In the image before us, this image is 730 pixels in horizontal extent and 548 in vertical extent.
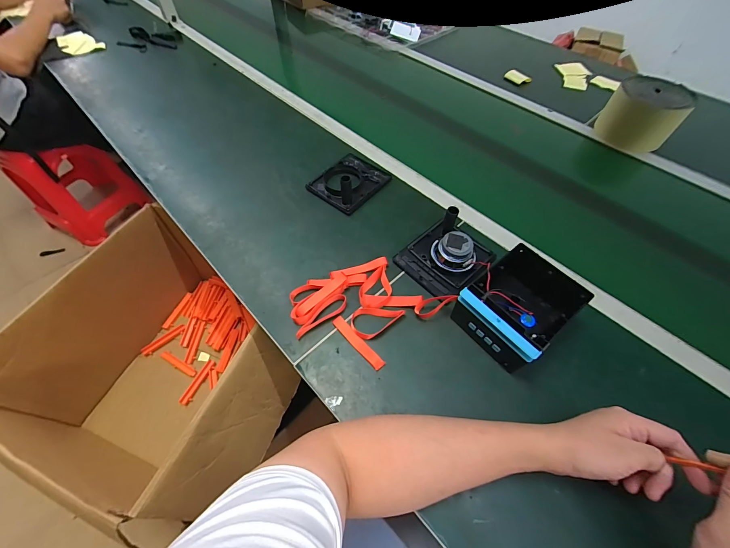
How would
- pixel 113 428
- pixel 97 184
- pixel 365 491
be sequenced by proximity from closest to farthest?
pixel 365 491 → pixel 113 428 → pixel 97 184

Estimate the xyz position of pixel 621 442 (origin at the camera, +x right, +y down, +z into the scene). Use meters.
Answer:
(0.252, 0.166, 0.310)

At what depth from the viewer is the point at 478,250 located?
0.552m

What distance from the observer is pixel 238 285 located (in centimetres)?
52.1

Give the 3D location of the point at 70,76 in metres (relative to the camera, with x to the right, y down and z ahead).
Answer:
(-0.817, -0.546, 0.875)

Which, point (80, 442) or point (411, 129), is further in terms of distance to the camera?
point (411, 129)

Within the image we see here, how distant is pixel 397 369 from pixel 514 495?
0.631ft

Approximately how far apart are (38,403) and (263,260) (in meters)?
0.600

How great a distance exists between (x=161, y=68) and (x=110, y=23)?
43.9cm

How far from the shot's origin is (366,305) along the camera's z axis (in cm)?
49.4

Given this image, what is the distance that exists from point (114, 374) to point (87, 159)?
1348 mm

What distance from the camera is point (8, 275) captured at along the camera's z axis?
1.339 m

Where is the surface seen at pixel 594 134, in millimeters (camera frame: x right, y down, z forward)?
(571, -347, 785)

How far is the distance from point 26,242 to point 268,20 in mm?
1547

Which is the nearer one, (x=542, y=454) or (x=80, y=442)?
(x=542, y=454)

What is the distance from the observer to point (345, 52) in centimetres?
115.2

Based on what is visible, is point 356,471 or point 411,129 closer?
point 356,471

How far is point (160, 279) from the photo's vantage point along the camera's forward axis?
2.808 feet

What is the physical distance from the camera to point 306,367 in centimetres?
44.6

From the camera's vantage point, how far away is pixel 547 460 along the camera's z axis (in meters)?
0.326

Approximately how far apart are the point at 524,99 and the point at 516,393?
826 mm

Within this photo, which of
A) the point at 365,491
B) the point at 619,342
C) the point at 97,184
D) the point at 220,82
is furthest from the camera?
the point at 97,184

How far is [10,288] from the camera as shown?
131.3 cm
